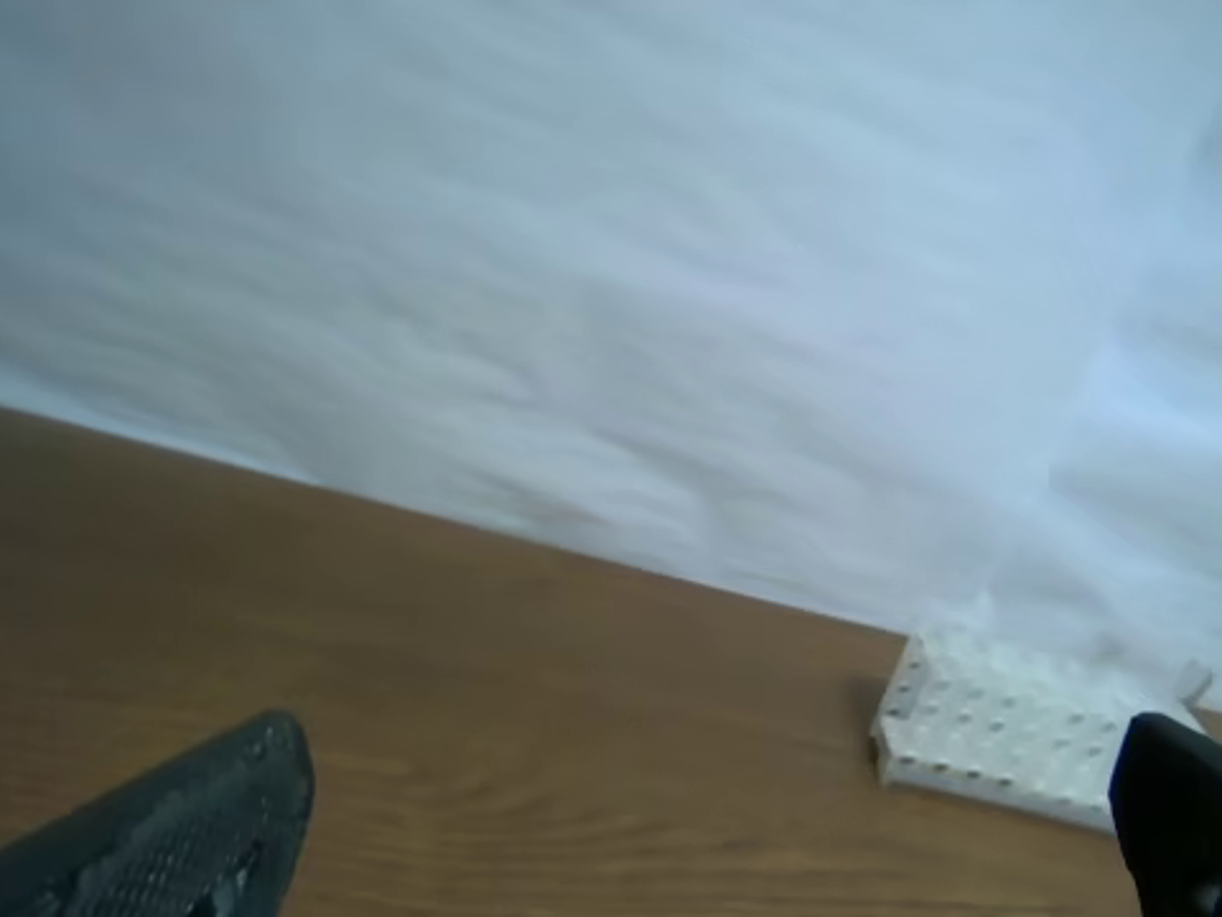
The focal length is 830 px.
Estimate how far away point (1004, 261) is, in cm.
60.0
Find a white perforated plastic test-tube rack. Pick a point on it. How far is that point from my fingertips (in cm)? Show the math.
Where the fingertips would meet: at (707, 766), depth ≈ 9.6 cm
White perforated plastic test-tube rack: at (1004, 717), depth ≈ 50.9 cm
Forward = object depth − fingertip depth = 50.9 − 9.6 = 41.3 cm
Right of the fingertips ≈ 18.5 cm
Down from the fingertips ≈ 12.3 cm
Distance = √(forward² + right² + down²) = √(41.3² + 18.5² + 12.3²) = 46.9 cm
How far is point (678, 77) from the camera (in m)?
0.553
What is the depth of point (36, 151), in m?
0.580
